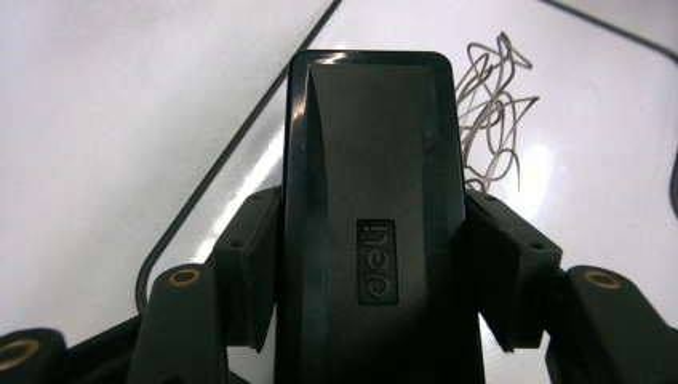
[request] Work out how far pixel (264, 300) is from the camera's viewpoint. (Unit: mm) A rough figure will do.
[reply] 72 millimeters
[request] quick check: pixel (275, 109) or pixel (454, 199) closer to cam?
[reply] pixel (454, 199)
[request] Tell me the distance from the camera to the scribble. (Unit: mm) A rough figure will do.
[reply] 144 millimeters
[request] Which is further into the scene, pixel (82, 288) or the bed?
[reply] not in the image
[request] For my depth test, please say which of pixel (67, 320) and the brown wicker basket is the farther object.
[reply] no brown wicker basket in this image
